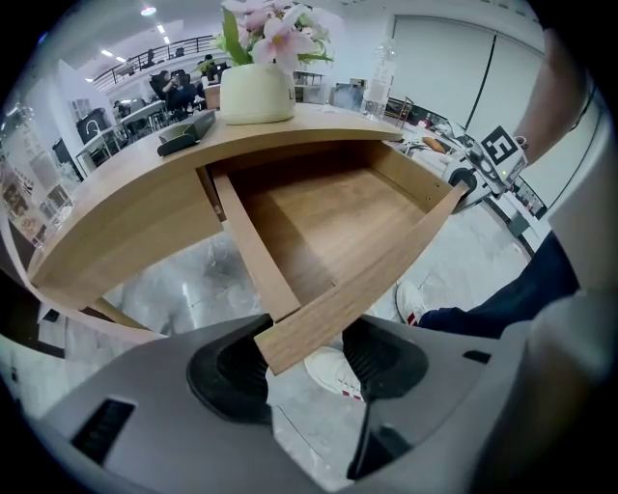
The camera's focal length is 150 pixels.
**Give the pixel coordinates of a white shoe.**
(332, 375)

